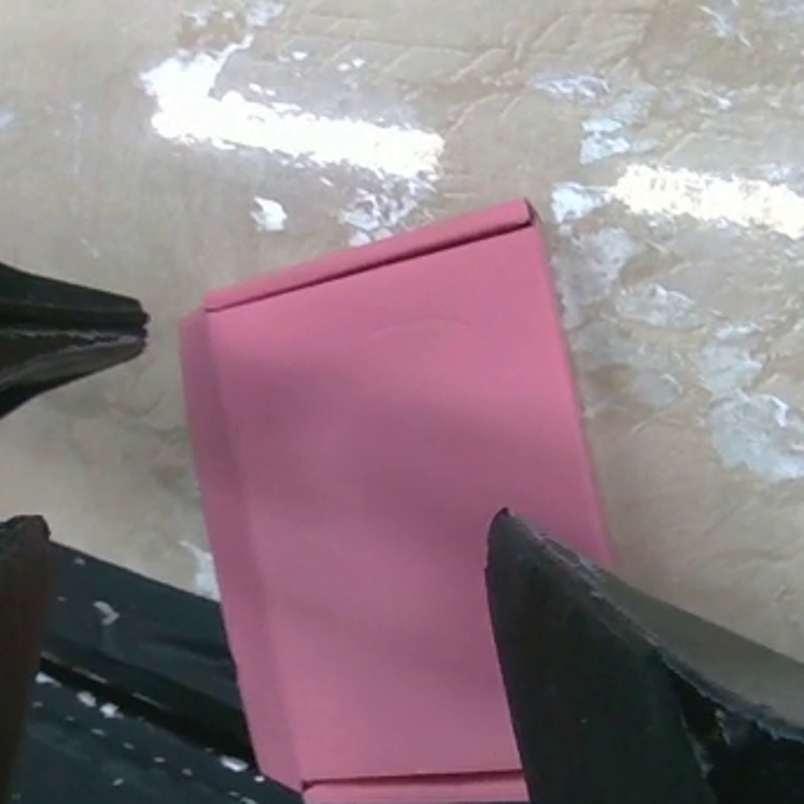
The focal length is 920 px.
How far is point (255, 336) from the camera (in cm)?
22.1
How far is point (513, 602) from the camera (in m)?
0.132
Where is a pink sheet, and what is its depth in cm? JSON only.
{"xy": [381, 392], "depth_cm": 21.0}
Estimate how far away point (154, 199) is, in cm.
26.0
